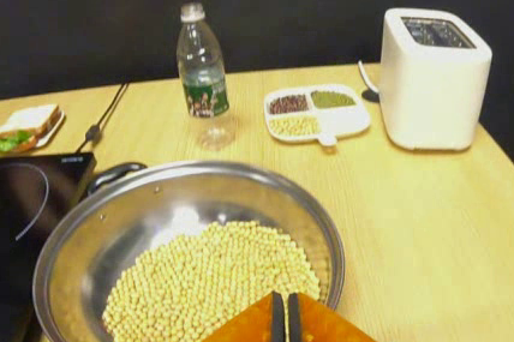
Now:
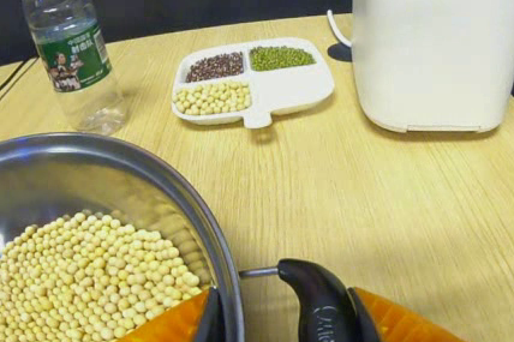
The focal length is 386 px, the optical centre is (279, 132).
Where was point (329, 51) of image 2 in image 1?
[363, 95]
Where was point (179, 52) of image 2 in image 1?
[257, 89]
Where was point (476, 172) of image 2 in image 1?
[454, 171]
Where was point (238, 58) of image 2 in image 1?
[303, 98]
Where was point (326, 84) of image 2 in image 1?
[365, 119]
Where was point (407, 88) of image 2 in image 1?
[416, 124]
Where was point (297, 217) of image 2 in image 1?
[356, 193]
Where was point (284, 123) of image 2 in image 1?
[341, 142]
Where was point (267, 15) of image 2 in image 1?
[311, 59]
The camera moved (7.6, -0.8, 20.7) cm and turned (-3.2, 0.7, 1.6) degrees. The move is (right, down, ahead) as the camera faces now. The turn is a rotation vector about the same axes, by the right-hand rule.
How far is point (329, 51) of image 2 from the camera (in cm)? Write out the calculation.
Same point in image 1: (363, 95)
Lens distortion: too large to triangulate
Depth ≈ 43.2 cm
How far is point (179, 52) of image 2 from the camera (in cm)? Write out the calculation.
Same point in image 1: (257, 89)
Lens distortion: too large to triangulate
Depth ≈ 47.9 cm
